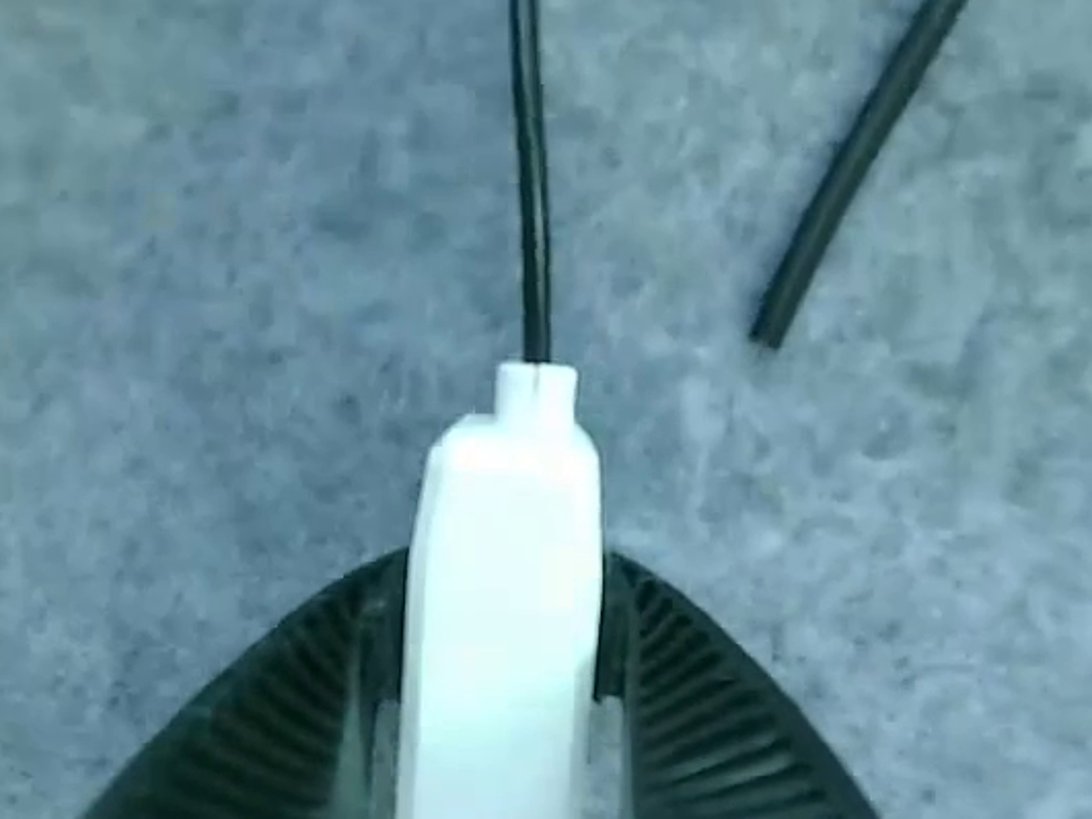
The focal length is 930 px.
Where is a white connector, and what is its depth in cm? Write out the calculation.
Pixel: (500, 702)
Edges: (406, 612), (599, 622)
Size in the image = √((599 − 406)² + (622 − 612)²) = 193 px
Physical size ≈ 2.3 cm
Distance from the camera = focal length × physical size ÷ size in the image = 930 × 2.3 ÷ 193 = 11.1 cm
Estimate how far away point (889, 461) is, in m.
0.12
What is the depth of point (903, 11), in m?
0.12
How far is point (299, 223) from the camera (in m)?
0.13
